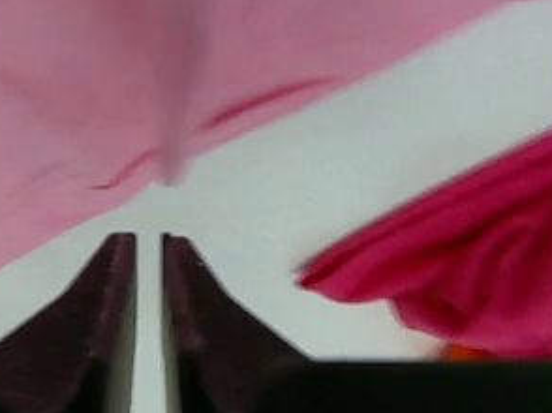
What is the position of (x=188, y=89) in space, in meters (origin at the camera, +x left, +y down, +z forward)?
(0.024, -0.032, 0.201)

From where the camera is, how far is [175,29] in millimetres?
181

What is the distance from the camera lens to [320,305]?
1.099 feet

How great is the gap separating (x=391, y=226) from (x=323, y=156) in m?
0.057

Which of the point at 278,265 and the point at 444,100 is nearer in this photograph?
the point at 444,100

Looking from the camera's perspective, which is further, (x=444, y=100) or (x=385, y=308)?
(x=385, y=308)

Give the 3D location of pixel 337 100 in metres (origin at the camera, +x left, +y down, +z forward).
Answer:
(-0.017, -0.032, 0.223)

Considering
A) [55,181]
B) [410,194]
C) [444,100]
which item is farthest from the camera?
[410,194]

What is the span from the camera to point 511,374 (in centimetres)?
3.6

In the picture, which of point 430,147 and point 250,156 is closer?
point 250,156

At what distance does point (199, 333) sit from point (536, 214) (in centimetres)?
22.7

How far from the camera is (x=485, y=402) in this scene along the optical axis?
35 mm

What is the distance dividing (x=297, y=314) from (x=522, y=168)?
114mm

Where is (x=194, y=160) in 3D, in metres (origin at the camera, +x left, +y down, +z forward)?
(0.025, -0.014, 0.227)

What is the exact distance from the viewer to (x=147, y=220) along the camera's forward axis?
0.246 meters

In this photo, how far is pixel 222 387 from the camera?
7.2 cm

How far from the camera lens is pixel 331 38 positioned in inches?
7.91

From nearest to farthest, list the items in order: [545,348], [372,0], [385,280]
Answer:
[372,0] → [385,280] → [545,348]

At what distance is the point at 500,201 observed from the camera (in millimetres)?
290

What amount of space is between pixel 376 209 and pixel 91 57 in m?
0.135

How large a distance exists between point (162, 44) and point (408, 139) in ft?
0.325

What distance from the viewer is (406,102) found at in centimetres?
23.4

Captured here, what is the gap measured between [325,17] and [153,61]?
46mm
